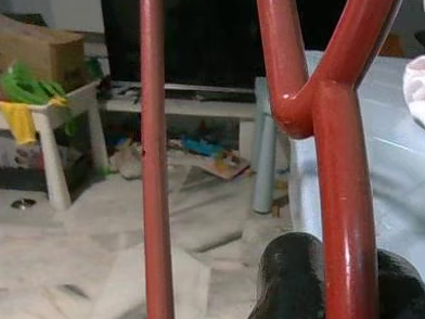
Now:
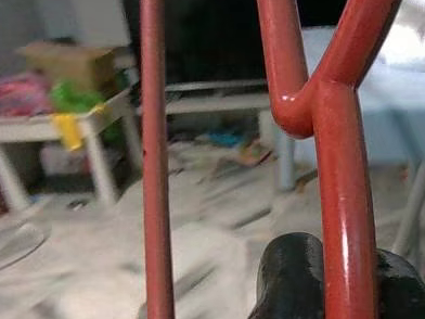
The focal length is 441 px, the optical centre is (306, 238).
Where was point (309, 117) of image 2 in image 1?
on the gripper
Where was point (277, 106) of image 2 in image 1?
on the gripper
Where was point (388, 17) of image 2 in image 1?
on the gripper
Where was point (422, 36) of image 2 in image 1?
out of view
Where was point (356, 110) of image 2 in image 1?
on the gripper
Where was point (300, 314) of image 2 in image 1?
on the gripper
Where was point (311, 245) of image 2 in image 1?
on the gripper
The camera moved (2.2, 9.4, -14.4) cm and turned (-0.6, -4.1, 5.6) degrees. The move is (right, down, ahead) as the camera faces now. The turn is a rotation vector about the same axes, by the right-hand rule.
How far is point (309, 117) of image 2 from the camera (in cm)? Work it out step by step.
Same point in image 1: it moves with the camera, so can't triangulate
Depth ≈ 7.3 cm
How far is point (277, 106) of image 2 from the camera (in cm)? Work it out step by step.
Same point in image 1: it moves with the camera, so can't triangulate
Depth ≈ 8.2 cm
